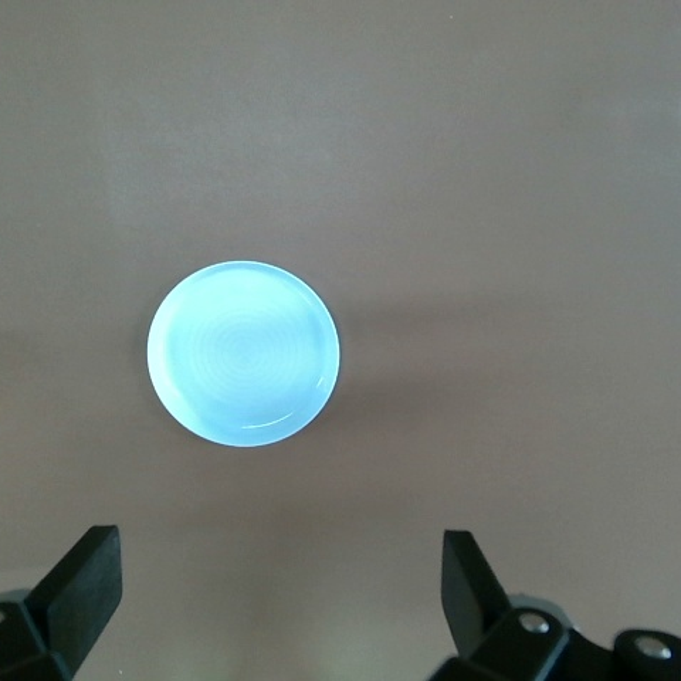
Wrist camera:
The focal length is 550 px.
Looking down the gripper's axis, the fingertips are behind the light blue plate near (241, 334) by 15 inches.
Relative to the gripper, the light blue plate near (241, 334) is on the left.
